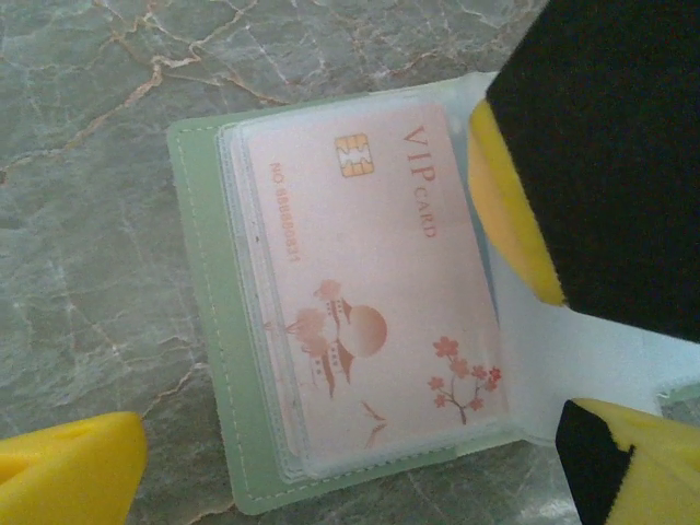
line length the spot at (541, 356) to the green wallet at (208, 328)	8.8 cm
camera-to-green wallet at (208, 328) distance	11.8 cm
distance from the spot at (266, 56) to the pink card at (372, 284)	7.8 cm
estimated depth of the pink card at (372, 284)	11.2 cm
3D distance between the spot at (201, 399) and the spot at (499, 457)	8.2 cm
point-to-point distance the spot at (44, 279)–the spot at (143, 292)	2.8 cm
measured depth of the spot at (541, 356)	10.7 cm
